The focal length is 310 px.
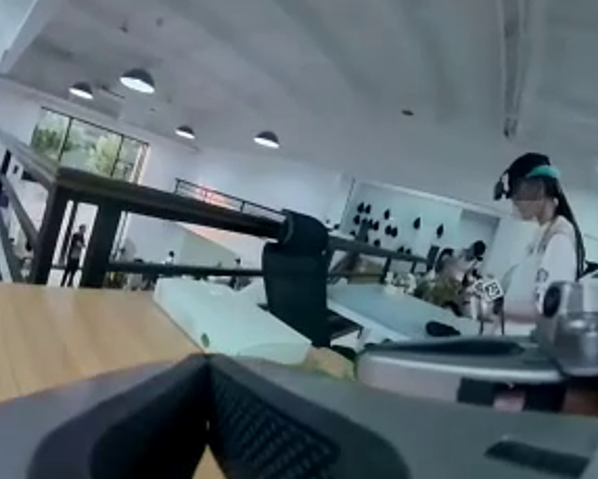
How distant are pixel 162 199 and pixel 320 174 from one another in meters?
5.85

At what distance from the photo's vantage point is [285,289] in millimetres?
1184

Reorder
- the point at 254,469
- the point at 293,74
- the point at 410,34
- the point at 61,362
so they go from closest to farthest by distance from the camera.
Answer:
the point at 254,469 → the point at 61,362 → the point at 410,34 → the point at 293,74

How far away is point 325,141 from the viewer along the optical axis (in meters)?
6.21

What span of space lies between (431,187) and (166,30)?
534.3cm

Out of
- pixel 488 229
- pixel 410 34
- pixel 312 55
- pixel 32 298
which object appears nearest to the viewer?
pixel 32 298

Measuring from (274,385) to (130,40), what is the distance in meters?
6.29

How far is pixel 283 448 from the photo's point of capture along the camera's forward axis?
7.9cm

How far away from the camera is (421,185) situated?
5817mm

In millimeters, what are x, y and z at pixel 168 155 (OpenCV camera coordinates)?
(-2946, -1927, 6604)

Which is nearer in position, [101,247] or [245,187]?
[101,247]

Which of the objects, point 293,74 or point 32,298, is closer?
point 32,298

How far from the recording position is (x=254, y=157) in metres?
6.67

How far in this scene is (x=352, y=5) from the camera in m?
3.16

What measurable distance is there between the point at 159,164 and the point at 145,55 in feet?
8.38

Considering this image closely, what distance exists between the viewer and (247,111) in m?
6.40

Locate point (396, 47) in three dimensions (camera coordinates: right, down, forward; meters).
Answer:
(1.405, -2.442, 3.804)

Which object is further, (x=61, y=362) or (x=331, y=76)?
(x=331, y=76)

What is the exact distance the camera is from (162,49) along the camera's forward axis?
15.137 ft

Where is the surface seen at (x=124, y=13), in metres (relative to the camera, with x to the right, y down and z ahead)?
(-2.543, -3.592, 3.640)

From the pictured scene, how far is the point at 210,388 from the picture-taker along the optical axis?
0.10m

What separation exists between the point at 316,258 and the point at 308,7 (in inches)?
136.04

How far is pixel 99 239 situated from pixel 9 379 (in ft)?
1.64
